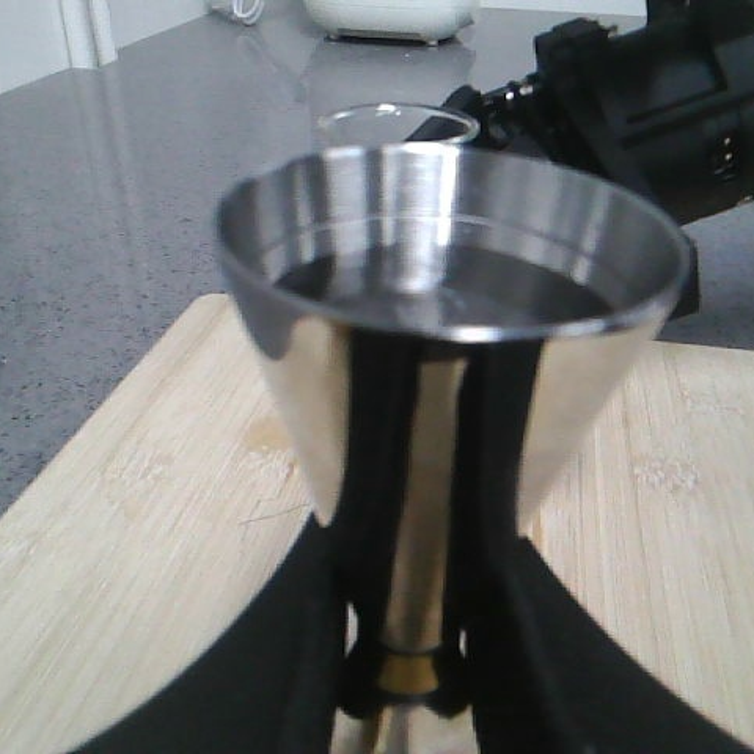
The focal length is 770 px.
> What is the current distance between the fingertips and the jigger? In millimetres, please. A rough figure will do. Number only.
42
